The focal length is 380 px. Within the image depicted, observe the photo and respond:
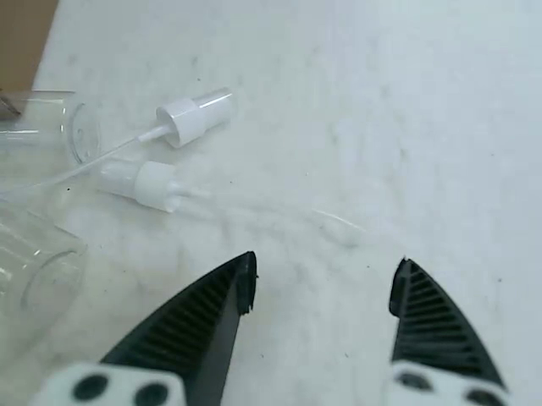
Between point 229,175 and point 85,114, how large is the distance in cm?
9.1

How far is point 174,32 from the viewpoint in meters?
0.256

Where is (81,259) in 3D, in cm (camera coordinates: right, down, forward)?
(-9.1, 2.6, 17.6)

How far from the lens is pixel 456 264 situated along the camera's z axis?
18.4cm

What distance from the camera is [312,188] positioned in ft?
0.660

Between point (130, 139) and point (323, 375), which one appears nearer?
point (323, 375)

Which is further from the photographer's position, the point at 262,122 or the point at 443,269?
the point at 262,122

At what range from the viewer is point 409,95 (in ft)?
0.783

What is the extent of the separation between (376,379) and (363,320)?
0.024 meters

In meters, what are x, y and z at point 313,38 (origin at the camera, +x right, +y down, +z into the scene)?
(0.023, -0.112, 0.261)

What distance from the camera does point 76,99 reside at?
21.9cm

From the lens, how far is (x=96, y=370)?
0.074m

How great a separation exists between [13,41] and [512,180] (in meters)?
0.278

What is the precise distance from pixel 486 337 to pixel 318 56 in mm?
189

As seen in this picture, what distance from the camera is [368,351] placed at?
0.162 m

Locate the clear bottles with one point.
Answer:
[42,255]

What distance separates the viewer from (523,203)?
0.203 m

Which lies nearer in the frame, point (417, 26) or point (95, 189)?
point (95, 189)
